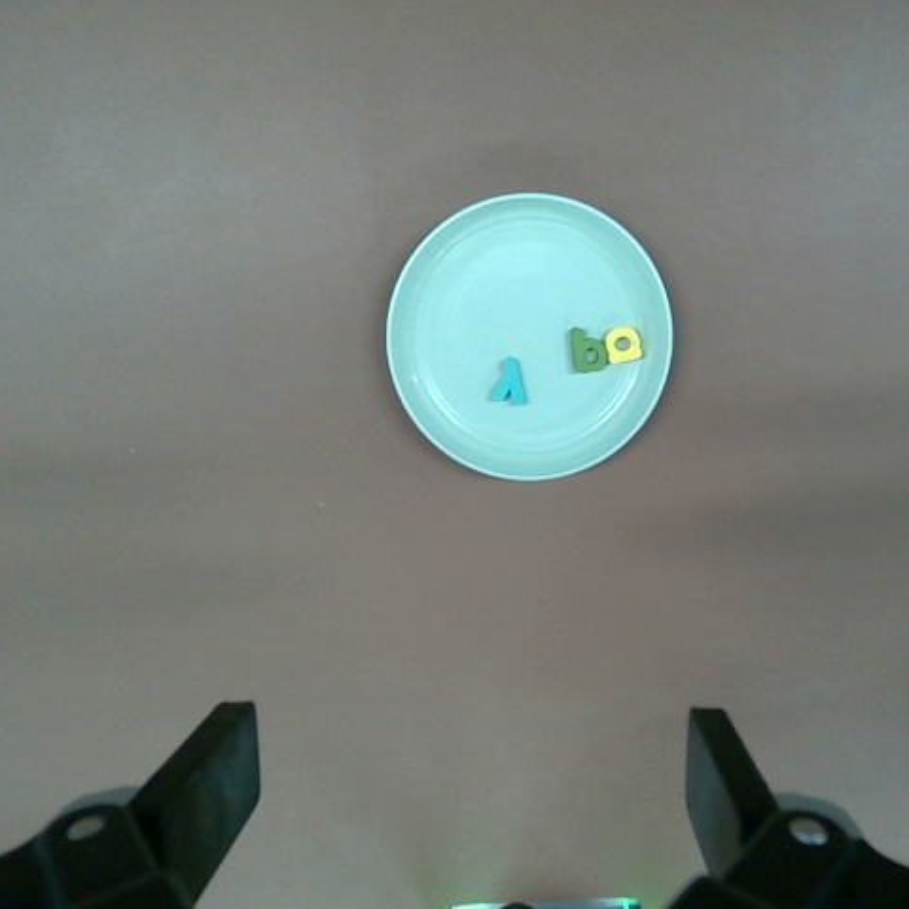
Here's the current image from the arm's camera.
How far in front of the tool tip does the blue plate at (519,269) sit along the approach axis, ignoring sideways offset?

0.370 m

For the fingers to point straight at the blue plate, how much horizontal and vertical travel is needed?

right 0.009 m, up 0.149 m

